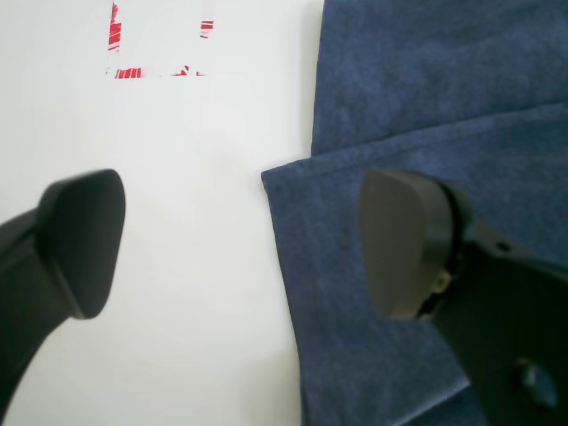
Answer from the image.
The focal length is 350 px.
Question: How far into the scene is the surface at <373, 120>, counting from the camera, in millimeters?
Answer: About 222 mm.

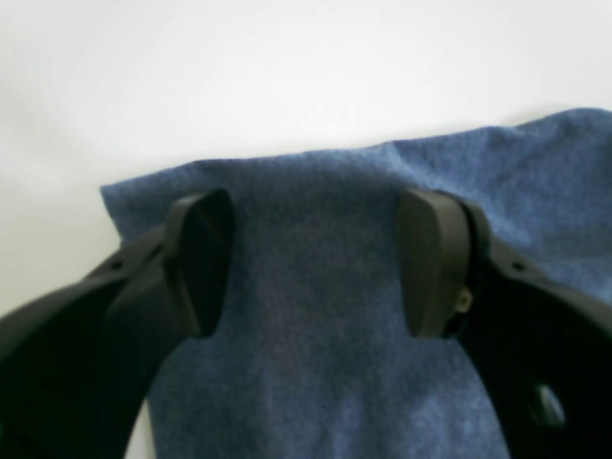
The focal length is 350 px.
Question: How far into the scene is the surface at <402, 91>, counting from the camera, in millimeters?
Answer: About 122 mm.

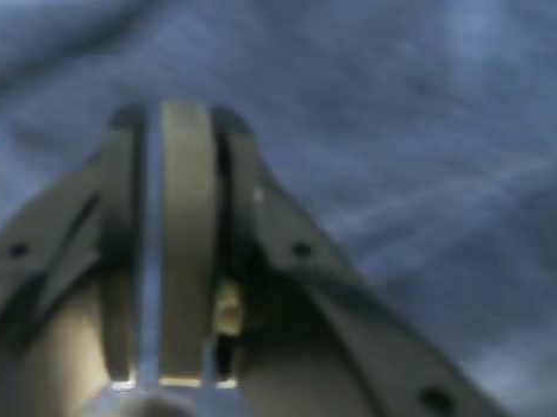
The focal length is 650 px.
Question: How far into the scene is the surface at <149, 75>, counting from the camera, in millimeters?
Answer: About 142 mm.

